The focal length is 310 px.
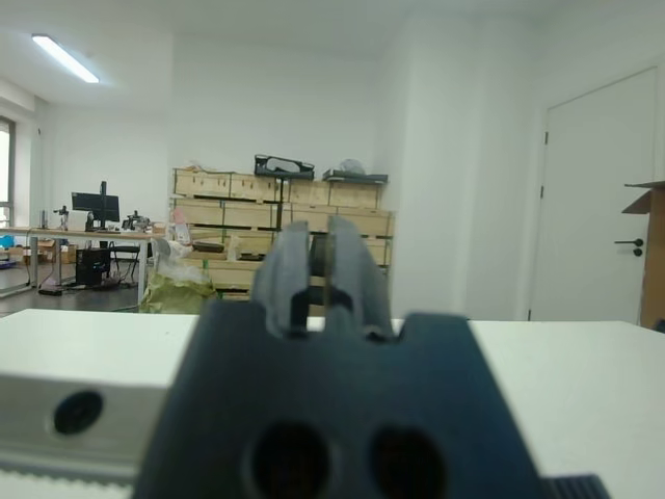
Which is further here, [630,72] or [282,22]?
[282,22]

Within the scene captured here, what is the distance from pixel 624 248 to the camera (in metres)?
1.913

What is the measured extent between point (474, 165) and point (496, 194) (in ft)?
1.094

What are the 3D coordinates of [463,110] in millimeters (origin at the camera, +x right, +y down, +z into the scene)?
(1315, -1261, 2739)

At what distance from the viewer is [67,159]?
423.9 centimetres

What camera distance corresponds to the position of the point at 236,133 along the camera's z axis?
10.427 feet

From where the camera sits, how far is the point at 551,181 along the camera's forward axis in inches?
98.91

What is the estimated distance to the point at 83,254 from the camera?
354.6cm

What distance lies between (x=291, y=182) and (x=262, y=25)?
1654mm

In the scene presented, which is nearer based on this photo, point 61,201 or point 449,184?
point 449,184

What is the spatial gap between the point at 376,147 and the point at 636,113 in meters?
2.030

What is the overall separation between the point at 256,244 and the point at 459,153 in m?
1.982

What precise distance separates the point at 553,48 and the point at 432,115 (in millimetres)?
1120

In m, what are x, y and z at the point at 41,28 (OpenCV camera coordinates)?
(-2.784, -2.247, 2.932)

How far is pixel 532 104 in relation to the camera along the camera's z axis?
108.58 inches

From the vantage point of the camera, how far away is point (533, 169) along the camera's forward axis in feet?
8.888

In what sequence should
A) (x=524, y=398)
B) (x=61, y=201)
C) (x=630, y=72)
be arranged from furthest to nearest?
(x=61, y=201) > (x=630, y=72) > (x=524, y=398)

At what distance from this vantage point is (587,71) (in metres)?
2.207

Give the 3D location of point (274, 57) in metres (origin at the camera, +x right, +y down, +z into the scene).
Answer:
(-0.444, -2.031, 3.205)

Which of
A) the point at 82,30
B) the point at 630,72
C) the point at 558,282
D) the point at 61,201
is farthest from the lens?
the point at 61,201

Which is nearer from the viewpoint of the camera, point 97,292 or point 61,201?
point 97,292

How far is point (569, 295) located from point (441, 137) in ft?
5.356

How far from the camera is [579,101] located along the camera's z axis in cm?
227.6
